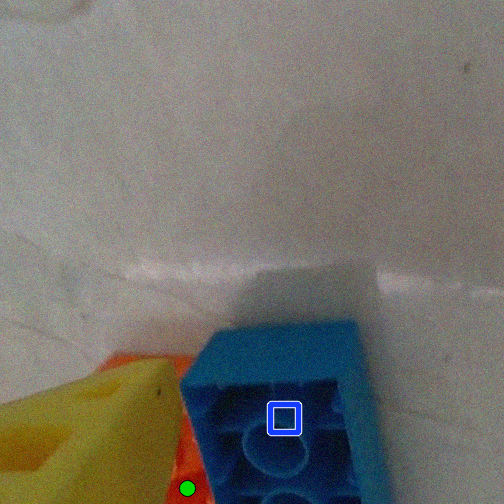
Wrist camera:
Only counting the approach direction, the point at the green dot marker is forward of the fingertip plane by 1.6 centimeters.
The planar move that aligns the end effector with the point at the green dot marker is 3.5 centimeters to the left and 4.9 centimeters down.
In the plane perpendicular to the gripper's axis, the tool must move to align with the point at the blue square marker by 1.1 centimeters to the left and 1.5 centimeters down.
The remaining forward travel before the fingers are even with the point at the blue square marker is 0.6 centimeters.
